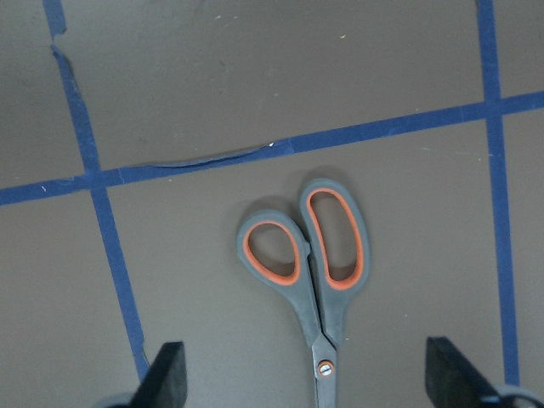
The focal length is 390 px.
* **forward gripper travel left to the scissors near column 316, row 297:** 9 cm
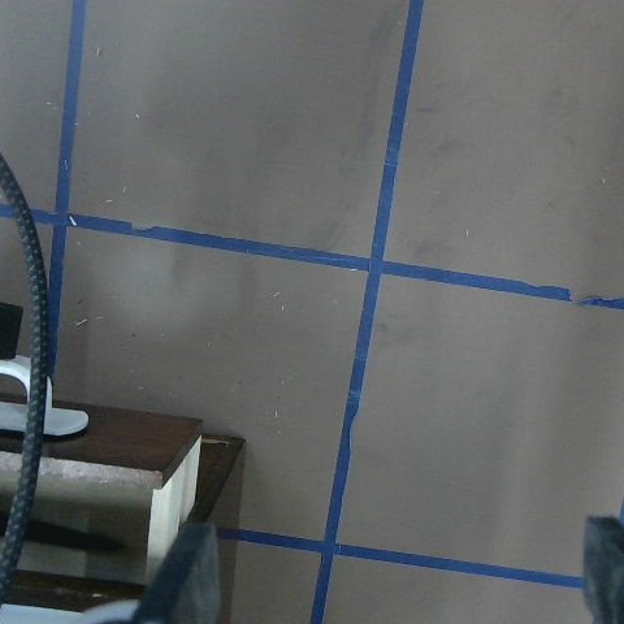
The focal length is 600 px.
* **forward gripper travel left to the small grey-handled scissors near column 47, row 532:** 18 cm
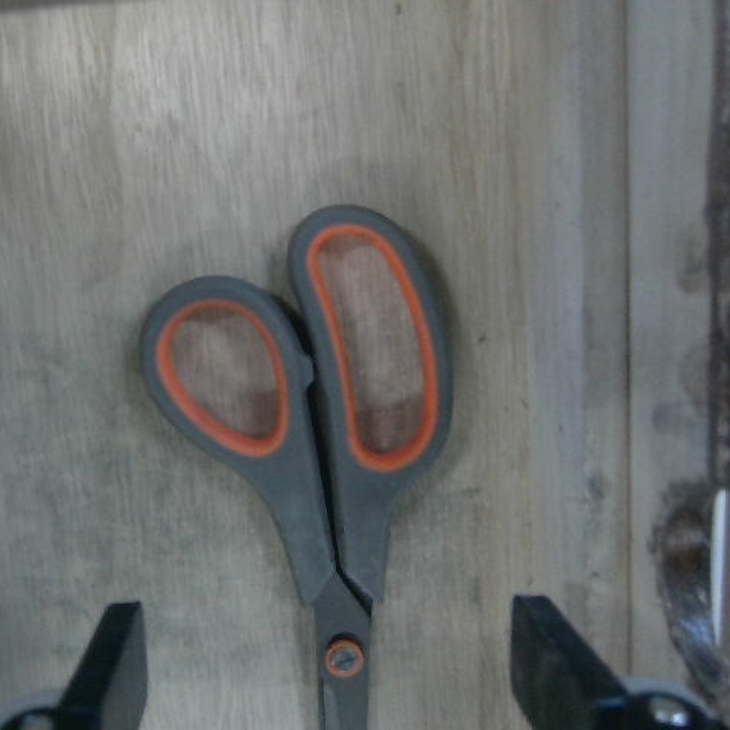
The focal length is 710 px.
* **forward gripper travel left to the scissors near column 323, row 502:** 3 cm
